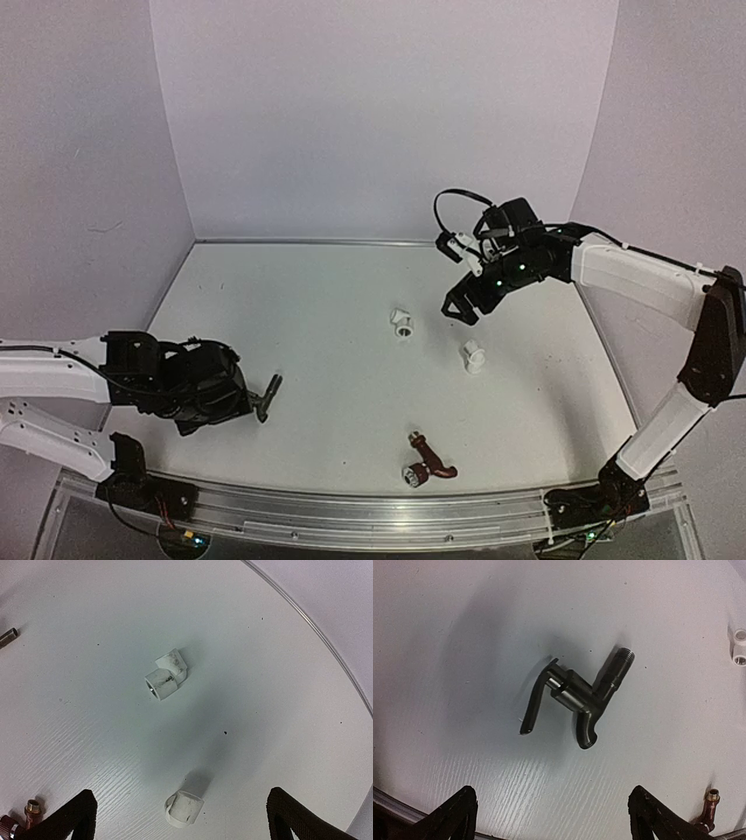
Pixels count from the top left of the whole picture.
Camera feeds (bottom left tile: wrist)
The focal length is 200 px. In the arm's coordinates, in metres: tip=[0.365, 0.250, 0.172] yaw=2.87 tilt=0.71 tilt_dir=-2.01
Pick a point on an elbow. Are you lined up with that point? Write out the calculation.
Elbow: pixel (166, 676)
Spot straight below the gripper: (165, 768)
Error right in the image ≈ -0.001 m
Error up in the image ≈ 0.117 m
Image right, in the arm's axes = (cos(yaw), sin(yaw)) = (cos(2.87), sin(2.87)) = (-0.963, 0.268)
Image up, in the arm's axes = (-sin(yaw), cos(yaw)) = (-0.268, -0.963)
Move = error right × image right + error up × image up = -0.001 × (-0.963, 0.268) + 0.117 × (-0.268, -0.963) = (-0.030, -0.113) m
Target = tip + move = (0.365, 0.250) + (-0.030, -0.113) = (0.335, 0.137) m
Length of the move = √((-0.030)² + (-0.113)²) = 0.117 m
Lined up (within 0.02 m)? 0.117 ≥ 0.02, so no
